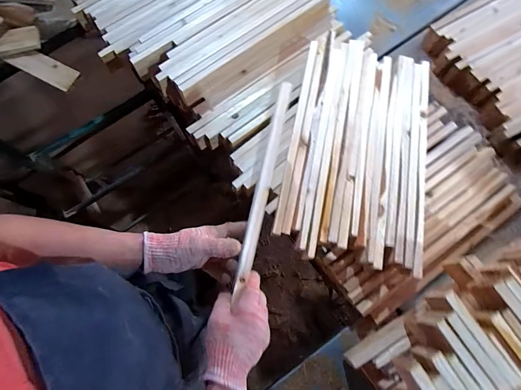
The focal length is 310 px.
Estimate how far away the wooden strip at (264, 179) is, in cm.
52.6
